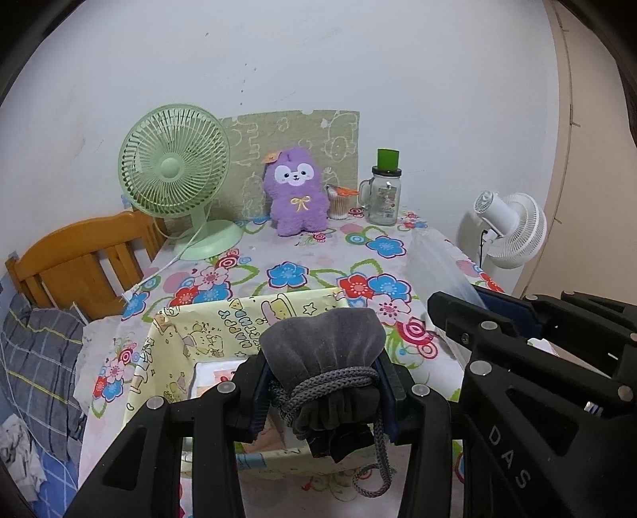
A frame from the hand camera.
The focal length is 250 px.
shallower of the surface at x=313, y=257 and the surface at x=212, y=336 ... The surface at x=212, y=336
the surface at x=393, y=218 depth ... 58.2cm
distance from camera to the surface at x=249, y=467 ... 11.4cm
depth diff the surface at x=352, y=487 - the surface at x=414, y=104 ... -37.7cm
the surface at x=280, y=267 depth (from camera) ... 44.6cm
